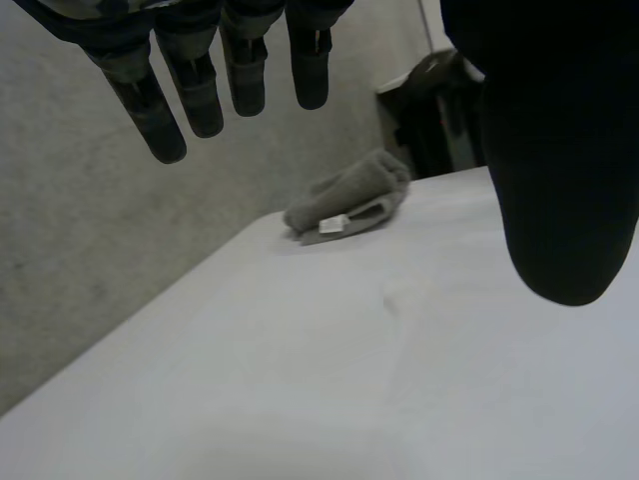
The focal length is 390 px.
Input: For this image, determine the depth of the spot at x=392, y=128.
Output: around 182.4cm
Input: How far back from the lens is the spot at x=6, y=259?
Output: around 56.2cm
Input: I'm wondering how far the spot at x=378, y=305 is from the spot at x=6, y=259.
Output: around 53.8cm
